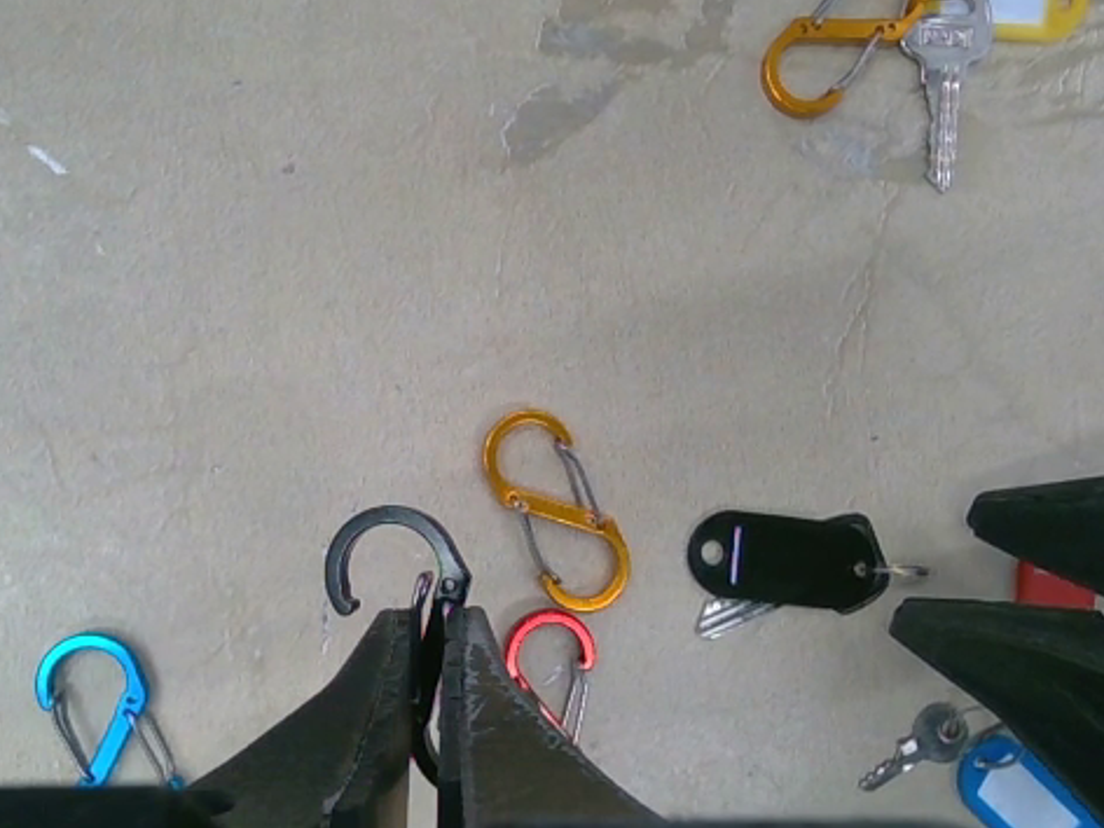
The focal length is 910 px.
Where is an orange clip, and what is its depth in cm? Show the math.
Position in the image: (812, 29)
Edges: (821, 6), (870, 55)
Apparent size = √((870 - 821)² + (55 - 6)²) = 69 px
True size ≈ 1.8 cm
Distance from the camera = focal length · true size / apparent size = 910 · 1.8 / 69 = 23.7 cm
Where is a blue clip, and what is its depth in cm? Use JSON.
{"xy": [132, 719], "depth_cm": 20.1}
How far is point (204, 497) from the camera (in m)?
0.209
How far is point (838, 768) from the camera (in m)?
0.233
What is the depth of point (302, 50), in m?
0.213
